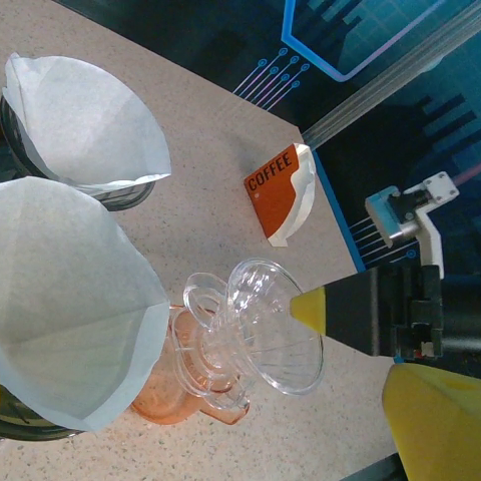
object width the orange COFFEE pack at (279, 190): 0.10m
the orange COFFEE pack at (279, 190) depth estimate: 0.62m
